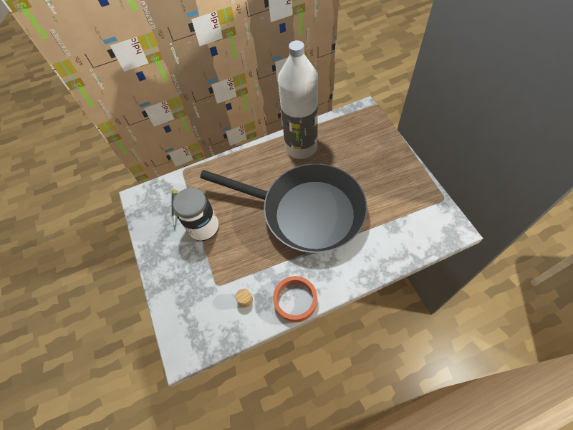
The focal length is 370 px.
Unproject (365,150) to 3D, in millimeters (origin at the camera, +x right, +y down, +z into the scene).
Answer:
(210, -170, 993)

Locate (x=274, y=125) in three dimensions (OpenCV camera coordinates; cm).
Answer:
(-4.4, -32.9, 137.9)

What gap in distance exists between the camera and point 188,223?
2.652 feet

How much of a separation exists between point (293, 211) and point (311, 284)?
0.197m

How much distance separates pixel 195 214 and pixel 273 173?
26.9 centimetres

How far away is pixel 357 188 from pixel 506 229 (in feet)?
1.437

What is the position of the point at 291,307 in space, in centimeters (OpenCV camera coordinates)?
(1.0, 20.0, 80.5)

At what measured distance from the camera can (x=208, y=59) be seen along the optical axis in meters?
1.046

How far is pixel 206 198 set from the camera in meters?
0.822

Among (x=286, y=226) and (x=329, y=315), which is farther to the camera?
(x=329, y=315)

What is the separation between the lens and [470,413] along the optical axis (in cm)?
67.3

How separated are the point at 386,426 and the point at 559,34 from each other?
1.091 metres

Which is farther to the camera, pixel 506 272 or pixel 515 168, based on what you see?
pixel 506 272

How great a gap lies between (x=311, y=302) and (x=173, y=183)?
477 millimetres

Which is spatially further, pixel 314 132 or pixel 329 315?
pixel 329 315

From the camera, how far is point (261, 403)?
154.5 cm

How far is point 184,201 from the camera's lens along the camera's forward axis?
80.2 centimetres

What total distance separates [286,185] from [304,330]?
0.953m

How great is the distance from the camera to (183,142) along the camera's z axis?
1259 mm

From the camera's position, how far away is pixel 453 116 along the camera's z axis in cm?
101.1

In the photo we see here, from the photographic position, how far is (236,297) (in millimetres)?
794
